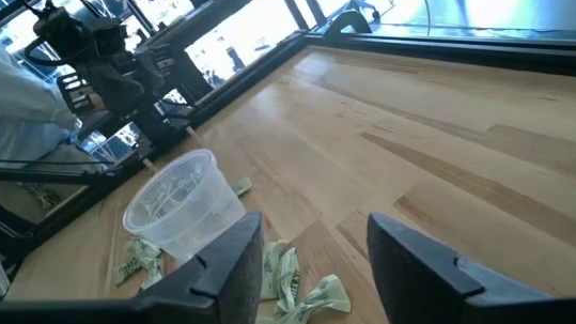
(1) Does nudging the round plastic cup at (185, 206) on its left side, as the camera sees it, move it farther or closer, relative to the green-and-white packet at (327, 296)?
Solution: closer
(2) Suppose the image is cut in two down the middle and only the left piece is saved. Is the round plastic cup at (185, 206) in the saved piece?
Solution: yes
